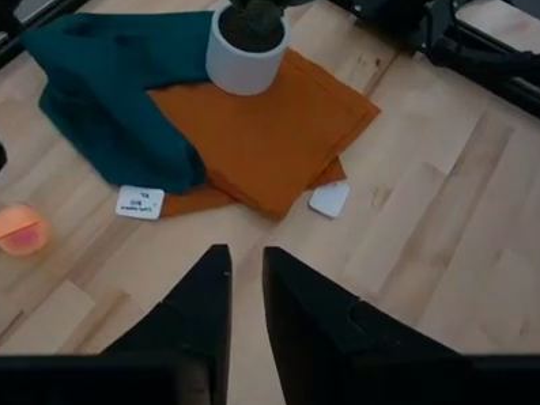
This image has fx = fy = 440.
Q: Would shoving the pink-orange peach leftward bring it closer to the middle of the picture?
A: No.
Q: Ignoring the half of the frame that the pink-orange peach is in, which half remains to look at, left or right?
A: Right.
